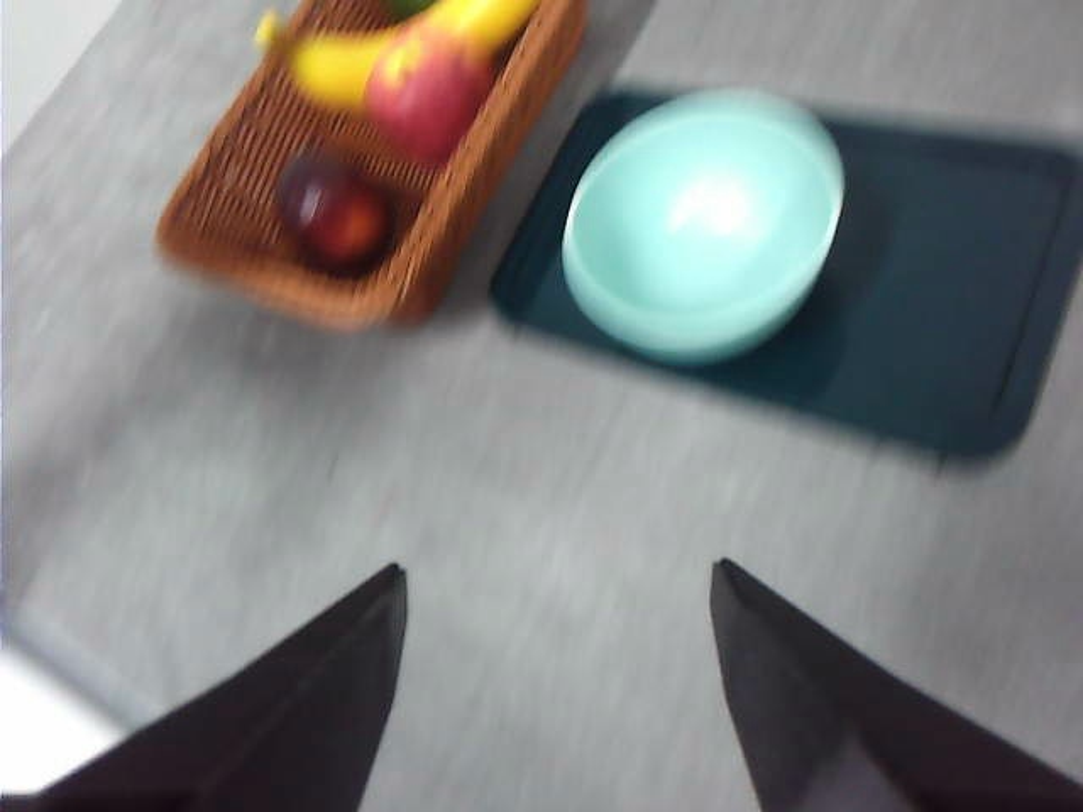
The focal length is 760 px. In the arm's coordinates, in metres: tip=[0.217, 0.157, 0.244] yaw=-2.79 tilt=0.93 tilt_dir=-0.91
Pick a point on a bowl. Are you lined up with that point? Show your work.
Bowl: pixel (704, 220)
Going straight down, the gripper lands at: (761, 726)
Gap right in the picture ≈ 0.004 m
Gap up in the picture ≈ 0.236 m
Picture right, in the arm's axes = (cos(yaw), sin(yaw)) = (cos(-2.79), sin(-2.79)) = (-0.939, -0.344)
Picture up, in the arm's axes = (-sin(yaw), cos(yaw)) = (0.344, -0.939)
Move = gap right × picture right + gap up × picture up = 0.004 × (-0.939, -0.344) + 0.236 × (0.344, -0.939) = (0.077, -0.223) m
Target = tip + move = (0.217, 0.157) + (0.077, -0.223) = (0.294, -0.066) m
Length of the move = √(0.077² + (-0.223)²) = 0.236 m
Lined up (within 0.02 m)? 0.236 ≥ 0.02, so no
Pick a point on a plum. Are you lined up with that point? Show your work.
Plum: pixel (337, 213)
Going straight down, the gripper lands at: (761, 726)
Gap right in the picture ≈ -0.187 m
Gap up in the picture ≈ 0.258 m
Picture right, in the arm's axes = (cos(yaw), sin(yaw)) = (cos(-2.79), sin(-2.79)) = (-0.939, -0.344)
Picture up, in the arm's axes = (-sin(yaw), cos(yaw)) = (0.344, -0.939)
Move = gap right × picture right + gap up × picture up = -0.187 × (-0.939, -0.344) + 0.258 × (0.344, -0.939) = (0.264, -0.178) m
Target = tip + move = (0.217, 0.157) + (0.264, -0.178) = (0.481, -0.021) m
Length of the move = √(0.264² + (-0.178)²) = 0.318 m
Lined up (within 0.02 m)? 0.318 ≥ 0.02, so no
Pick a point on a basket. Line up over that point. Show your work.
Basket: pixel (423, 220)
Going straight down, the gripper lands at: (761, 726)
Gap right in the picture ≈ -0.128 m
Gap up in the picture ≈ 0.232 m
Picture right, in the arm's axes = (cos(yaw), sin(yaw)) = (cos(-2.79), sin(-2.79)) = (-0.939, -0.344)
Picture up, in the arm's axes = (-sin(yaw), cos(yaw)) = (0.344, -0.939)
Move = gap right × picture right + gap up × picture up = -0.128 × (-0.939, -0.344) + 0.232 × (0.344, -0.939) = (0.200, -0.174) m
Target = tip + move = (0.217, 0.157) + (0.200, -0.174) = (0.417, -0.017) m
Length of the move = √(0.200² + (-0.174)²) = 0.265 m
Lined up to begin with (within 0.02 m)? 0.265 ≥ 0.02, so no
